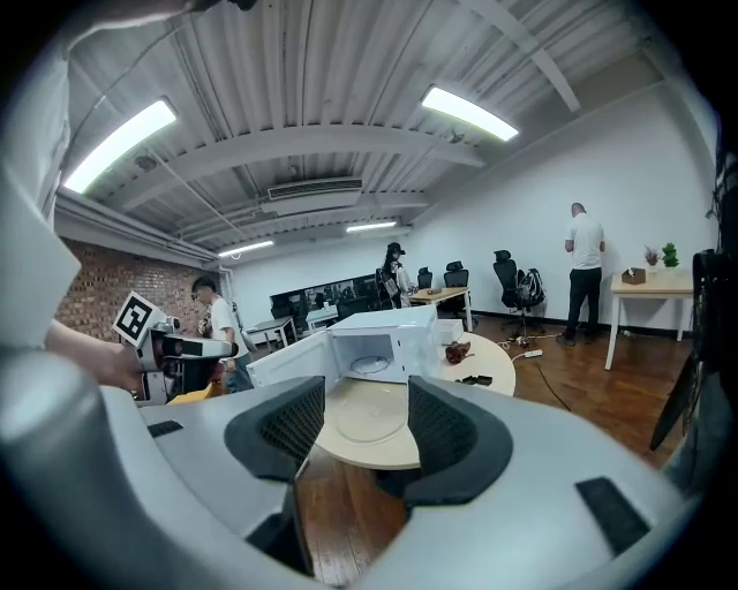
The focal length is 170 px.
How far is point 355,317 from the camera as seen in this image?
0.92 m

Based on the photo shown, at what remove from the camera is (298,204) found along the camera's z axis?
2.58 m

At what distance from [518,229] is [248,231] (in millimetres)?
5307

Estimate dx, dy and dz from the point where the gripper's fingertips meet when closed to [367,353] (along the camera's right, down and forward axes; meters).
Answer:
(0.015, 0.285, 0.820)

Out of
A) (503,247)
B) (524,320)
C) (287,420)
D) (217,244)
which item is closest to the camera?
(287,420)

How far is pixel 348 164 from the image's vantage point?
7.636 feet

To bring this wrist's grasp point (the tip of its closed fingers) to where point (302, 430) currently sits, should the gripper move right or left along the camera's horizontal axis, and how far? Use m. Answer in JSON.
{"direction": "left", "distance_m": 0.025}

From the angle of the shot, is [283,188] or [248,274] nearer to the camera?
[283,188]

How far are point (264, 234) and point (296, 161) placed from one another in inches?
105.27

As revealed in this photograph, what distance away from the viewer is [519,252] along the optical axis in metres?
2.16

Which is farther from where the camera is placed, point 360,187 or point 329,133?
point 360,187

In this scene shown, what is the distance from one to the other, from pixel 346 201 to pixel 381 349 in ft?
9.26

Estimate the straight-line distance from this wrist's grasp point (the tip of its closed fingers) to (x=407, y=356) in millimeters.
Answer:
510

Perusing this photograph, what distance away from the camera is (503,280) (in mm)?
2207

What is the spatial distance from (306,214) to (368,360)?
3.13 metres

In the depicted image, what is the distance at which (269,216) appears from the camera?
2.87 metres

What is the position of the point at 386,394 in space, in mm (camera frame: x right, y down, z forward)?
(80, 392, 604)

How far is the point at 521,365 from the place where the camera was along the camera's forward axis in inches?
56.31

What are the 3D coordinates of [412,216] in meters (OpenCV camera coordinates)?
(1.262, -2.070, 4.433)

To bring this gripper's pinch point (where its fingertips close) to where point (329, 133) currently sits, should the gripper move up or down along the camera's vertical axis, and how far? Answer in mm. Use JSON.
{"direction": "up", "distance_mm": 1812}

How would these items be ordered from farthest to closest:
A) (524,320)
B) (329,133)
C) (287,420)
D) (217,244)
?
1. (217,244)
2. (524,320)
3. (329,133)
4. (287,420)

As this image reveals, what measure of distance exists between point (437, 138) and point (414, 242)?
301.2 cm

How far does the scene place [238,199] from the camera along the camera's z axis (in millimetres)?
2332

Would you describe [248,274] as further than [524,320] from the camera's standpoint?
Yes

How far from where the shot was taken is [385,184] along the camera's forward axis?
3187mm

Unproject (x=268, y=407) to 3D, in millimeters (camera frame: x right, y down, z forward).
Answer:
(-40, 47, 58)

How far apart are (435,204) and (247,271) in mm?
5125
